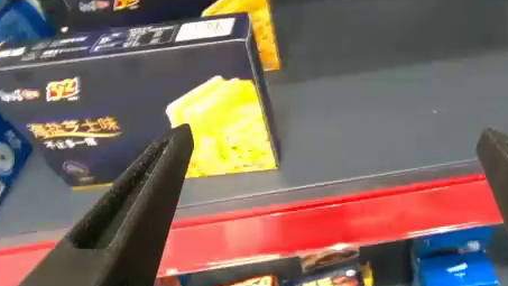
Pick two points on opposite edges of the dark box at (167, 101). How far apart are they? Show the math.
True size ≈ 15.9 cm
Opposite edges: (10, 120), (265, 90)
Size in pixels = √((265 − 10)² + (120 − 90)²) = 257 px
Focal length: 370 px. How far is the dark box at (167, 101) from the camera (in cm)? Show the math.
Distance from the camera = focal length × true size ÷ size in pixels = 370 × 15.9 ÷ 257 = 22.9 cm
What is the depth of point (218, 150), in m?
0.250
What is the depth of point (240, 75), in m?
0.208
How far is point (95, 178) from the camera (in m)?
0.266
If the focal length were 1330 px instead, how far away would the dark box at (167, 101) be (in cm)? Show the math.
Distance from the camera = focal length × true size ÷ size in pixels = 1330 × 15.9 ÷ 257 = 82.3 cm
